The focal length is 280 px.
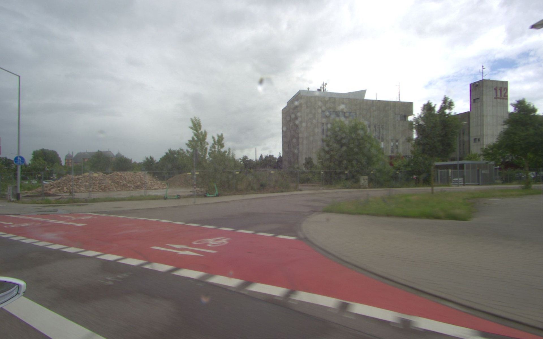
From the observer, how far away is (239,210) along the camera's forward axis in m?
12.3

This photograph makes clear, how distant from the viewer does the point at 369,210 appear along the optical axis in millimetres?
11447

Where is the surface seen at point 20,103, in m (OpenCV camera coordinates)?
(-16.99, -4.63, 18.77)

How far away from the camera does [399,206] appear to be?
1263cm

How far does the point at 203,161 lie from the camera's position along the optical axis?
2334 cm

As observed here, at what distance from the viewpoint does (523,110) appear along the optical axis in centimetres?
2277

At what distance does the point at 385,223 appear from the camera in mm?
8844

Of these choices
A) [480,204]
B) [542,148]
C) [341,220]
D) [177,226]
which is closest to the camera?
[177,226]

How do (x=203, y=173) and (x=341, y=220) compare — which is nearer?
(x=341, y=220)

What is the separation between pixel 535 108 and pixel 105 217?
30.6m

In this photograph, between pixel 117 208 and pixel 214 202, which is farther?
pixel 214 202

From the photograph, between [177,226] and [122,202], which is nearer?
[177,226]

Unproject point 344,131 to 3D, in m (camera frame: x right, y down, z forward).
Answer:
(9.22, -5.29, 35.15)

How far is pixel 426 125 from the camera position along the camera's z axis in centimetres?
1757

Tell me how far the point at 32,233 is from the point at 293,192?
19.4 meters

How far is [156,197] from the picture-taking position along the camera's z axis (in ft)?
65.9

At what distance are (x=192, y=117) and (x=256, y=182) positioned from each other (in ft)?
26.9

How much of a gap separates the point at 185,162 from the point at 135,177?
17.4m

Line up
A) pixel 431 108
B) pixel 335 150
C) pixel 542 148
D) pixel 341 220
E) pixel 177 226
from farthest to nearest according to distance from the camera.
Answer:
pixel 335 150 > pixel 542 148 > pixel 431 108 > pixel 341 220 > pixel 177 226

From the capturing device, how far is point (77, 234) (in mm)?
7318

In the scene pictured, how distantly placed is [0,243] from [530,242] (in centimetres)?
1177

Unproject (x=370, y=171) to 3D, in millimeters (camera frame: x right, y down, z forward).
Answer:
(12329, -375, 34551)

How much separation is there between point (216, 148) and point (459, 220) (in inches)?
776
